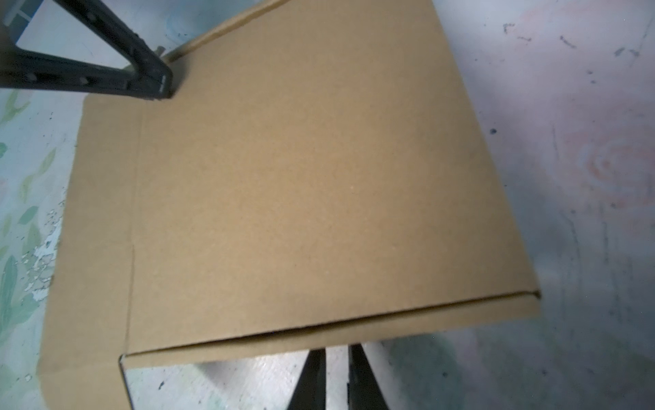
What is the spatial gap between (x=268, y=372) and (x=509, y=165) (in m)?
0.167

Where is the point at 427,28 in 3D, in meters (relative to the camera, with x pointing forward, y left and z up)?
(0.092, -0.038, 0.070)

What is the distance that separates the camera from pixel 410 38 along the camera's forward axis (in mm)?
93

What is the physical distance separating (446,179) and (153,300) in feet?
0.421

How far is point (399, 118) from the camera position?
8.6 centimetres

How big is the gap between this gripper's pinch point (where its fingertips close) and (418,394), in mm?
52

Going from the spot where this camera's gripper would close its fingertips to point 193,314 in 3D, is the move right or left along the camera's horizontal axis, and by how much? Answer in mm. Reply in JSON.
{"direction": "left", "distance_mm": 55}

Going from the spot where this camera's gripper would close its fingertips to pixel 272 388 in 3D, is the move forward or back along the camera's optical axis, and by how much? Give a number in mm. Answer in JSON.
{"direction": "forward", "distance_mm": 33}

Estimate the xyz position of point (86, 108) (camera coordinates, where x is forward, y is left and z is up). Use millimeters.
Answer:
(148, 158, 64)

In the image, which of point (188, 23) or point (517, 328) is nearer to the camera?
point (517, 328)

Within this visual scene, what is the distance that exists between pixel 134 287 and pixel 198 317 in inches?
1.77

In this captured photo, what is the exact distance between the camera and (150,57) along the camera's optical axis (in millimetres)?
105

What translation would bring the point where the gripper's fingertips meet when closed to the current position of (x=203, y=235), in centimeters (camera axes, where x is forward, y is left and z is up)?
(0.5, 5.5, 4.2)

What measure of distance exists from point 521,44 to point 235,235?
182mm

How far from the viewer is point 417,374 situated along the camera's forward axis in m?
0.110

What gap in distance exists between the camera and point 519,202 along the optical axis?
11.5 centimetres

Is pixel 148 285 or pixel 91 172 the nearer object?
pixel 148 285

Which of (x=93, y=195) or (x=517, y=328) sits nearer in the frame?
(x=517, y=328)

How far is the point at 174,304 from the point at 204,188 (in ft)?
0.157

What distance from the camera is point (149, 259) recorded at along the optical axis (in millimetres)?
109

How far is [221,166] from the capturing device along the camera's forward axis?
105mm

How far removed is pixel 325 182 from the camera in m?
0.087

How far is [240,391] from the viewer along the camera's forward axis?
0.132m

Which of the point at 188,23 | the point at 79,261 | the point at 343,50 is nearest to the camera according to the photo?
the point at 343,50

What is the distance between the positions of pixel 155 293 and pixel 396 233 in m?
0.107

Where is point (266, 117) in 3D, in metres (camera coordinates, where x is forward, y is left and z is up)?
(0.104, 0.030, 0.041)

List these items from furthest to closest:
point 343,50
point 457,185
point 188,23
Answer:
point 188,23 → point 343,50 → point 457,185
